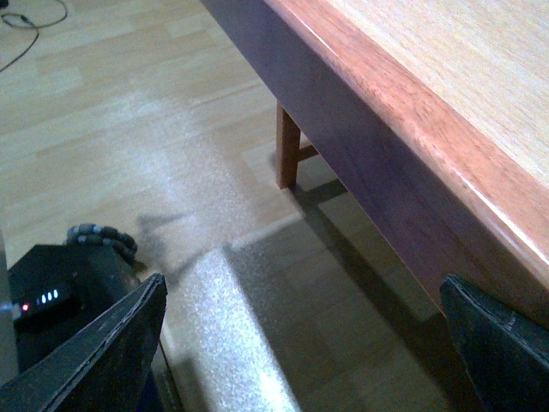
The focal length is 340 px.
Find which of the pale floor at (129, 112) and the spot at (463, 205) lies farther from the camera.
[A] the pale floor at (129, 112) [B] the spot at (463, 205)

A

